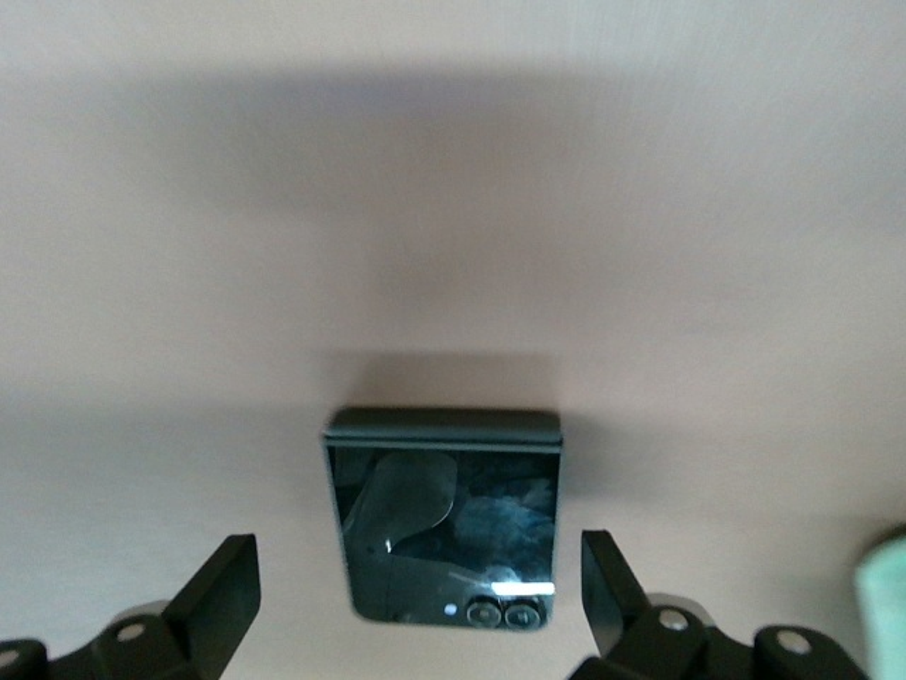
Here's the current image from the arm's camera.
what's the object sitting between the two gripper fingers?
a folded flip phone
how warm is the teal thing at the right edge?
can't tell from a photo
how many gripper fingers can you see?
There are two gripper fingers.
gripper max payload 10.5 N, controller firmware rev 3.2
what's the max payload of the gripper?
10.5 N
